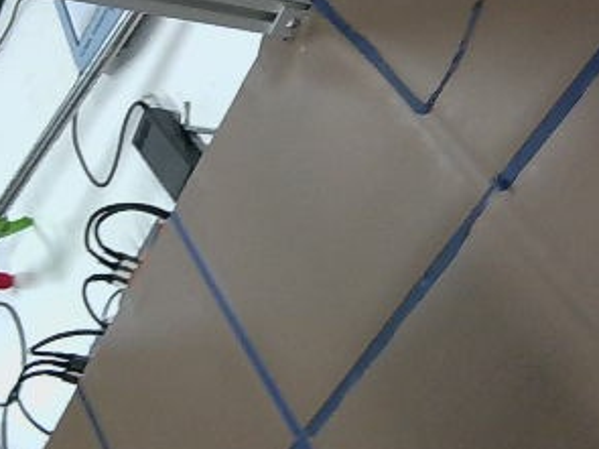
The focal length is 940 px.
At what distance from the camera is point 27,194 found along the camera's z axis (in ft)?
3.940

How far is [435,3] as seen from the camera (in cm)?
60.0

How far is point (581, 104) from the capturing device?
526 millimetres

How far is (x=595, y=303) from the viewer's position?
52.1 cm

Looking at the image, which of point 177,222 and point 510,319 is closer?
point 510,319

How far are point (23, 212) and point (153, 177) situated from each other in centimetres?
31.4

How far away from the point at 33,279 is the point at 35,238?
5.2 cm

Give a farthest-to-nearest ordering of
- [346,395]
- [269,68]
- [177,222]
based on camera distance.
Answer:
1. [177,222]
2. [269,68]
3. [346,395]

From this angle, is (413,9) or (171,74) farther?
(171,74)

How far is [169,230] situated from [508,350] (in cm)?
35.6

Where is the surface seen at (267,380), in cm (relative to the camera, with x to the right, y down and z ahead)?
(-2.5, 11.8, 72.3)

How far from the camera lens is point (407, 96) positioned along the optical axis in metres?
0.618

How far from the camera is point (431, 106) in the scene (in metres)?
0.604

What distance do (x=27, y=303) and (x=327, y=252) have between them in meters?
0.647

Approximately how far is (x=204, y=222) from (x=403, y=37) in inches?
9.86

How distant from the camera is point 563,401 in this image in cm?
53.6

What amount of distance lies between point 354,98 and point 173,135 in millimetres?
306

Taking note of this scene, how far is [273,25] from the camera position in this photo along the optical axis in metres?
0.672

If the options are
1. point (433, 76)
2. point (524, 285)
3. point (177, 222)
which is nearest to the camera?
point (524, 285)

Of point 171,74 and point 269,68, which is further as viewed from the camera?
point 171,74

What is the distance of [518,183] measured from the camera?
1.825 feet

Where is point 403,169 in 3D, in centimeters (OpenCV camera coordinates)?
(6.7, -3.6, 62.1)

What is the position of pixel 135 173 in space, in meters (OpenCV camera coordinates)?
(-0.177, -0.054, 1.005)
